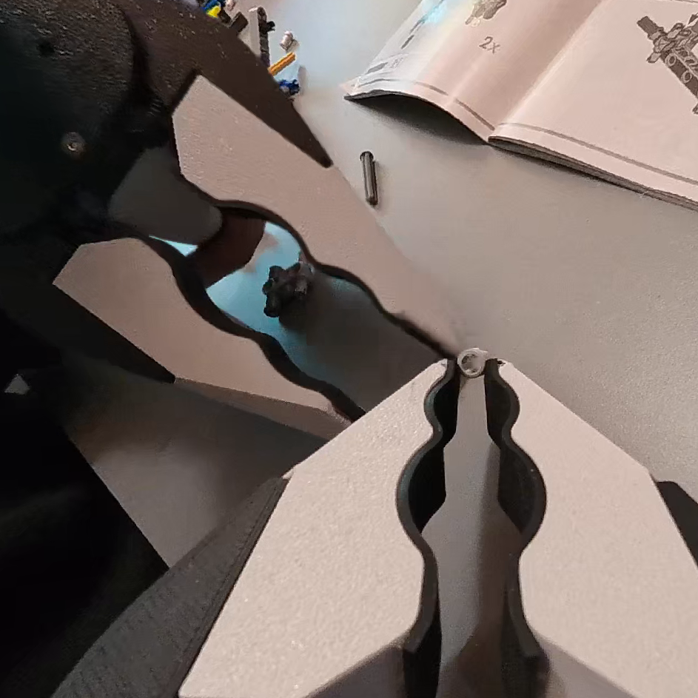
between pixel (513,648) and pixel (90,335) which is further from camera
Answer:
pixel (90,335)
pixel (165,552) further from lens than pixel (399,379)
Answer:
yes
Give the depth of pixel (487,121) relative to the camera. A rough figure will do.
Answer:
9 inches
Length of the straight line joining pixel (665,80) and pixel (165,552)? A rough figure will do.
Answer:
9 inches
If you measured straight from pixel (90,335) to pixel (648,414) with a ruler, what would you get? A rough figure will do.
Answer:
6 inches
